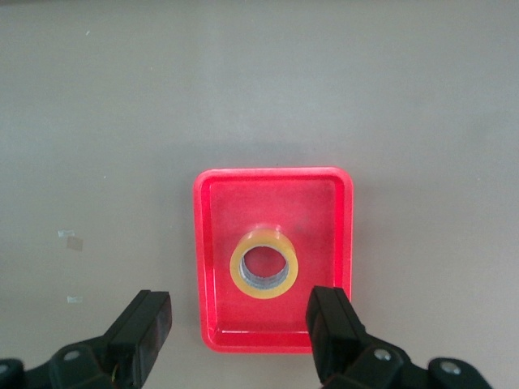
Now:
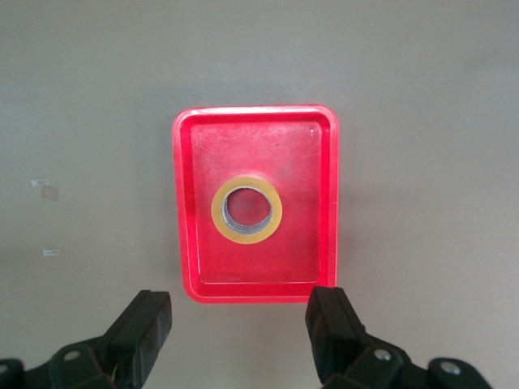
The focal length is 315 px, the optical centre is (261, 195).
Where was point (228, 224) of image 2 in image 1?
[245, 279]
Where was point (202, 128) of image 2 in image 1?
[221, 185]
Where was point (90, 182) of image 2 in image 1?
[113, 235]
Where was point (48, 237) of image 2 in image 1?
[72, 286]
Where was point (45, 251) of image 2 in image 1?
[69, 298]
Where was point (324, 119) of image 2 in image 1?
[339, 179]
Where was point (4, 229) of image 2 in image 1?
[31, 277]
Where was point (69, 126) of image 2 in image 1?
[95, 181]
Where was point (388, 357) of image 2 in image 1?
on the gripper
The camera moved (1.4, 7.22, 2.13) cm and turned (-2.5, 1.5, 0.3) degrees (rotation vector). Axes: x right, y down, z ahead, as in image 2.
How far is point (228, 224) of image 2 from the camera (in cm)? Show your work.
In image 1: (245, 279)
Lens distortion: small
With the camera's turn undone = (245, 279) rotated by (2.5, -1.5, -0.3) degrees = (237, 265)
Parallax in y = 265 - 224 = 41 px
Pixels from centre = 265 - 195 = 70 px
Depth = (focal length * move down - pixels from centre * move ahead) / parallax = (315 * 7.22 - 70 * 2.13) / 41 = (2274.3 - 149.1) / 41 = 2125.2 / 41 = 51.8 cm
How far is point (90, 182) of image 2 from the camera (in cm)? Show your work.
In image 1: (113, 235)
Lens distortion: small
With the camera's turn undone = (113, 235) rotated by (2.5, -1.5, -0.3) degrees = (104, 222)
Parallax in y = 222 - 182 = 40 px
Pixels from centre = 222 - 195 = 27 px
Depth = (focal length * move down - pixels from centre * move ahead) / parallax = (315 * 7.22 - 27 * 2.13) / 40 = (2274.3 - 57.51) / 40 = 2216.79 / 40 = 55.4 cm
